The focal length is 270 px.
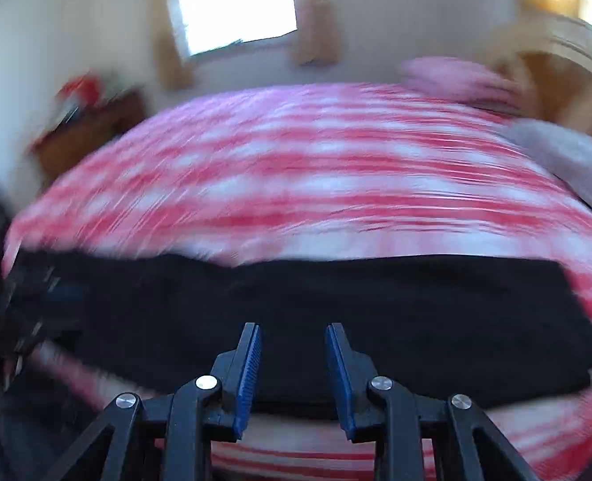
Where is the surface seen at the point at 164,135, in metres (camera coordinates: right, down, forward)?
(-0.470, -0.389, 0.853)

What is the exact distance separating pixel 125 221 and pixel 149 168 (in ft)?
0.790

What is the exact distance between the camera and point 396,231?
270 mm

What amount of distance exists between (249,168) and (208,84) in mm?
2260

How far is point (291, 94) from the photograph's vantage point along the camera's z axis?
115.9cm

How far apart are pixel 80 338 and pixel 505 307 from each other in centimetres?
42.4

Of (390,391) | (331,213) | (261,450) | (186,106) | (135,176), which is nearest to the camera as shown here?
(390,391)

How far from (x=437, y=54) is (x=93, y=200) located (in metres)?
2.500

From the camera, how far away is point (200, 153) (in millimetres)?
605

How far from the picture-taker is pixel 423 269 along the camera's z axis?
200 mm

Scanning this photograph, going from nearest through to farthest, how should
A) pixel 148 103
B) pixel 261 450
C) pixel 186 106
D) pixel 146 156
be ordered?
pixel 261 450, pixel 146 156, pixel 186 106, pixel 148 103

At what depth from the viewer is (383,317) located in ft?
0.586

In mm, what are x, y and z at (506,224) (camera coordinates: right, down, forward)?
(258, -24, 260)

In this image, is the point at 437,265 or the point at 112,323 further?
the point at 112,323

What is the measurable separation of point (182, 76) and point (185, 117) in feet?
4.821

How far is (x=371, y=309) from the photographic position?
18.6cm

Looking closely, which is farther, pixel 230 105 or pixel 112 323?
pixel 230 105

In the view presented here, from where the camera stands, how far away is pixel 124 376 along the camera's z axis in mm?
191

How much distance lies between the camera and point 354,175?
422mm

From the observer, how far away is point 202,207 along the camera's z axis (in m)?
0.397

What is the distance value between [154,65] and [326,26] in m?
1.571

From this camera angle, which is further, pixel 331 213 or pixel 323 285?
pixel 331 213

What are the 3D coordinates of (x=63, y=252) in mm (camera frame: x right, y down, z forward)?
(-415, 12, 353)
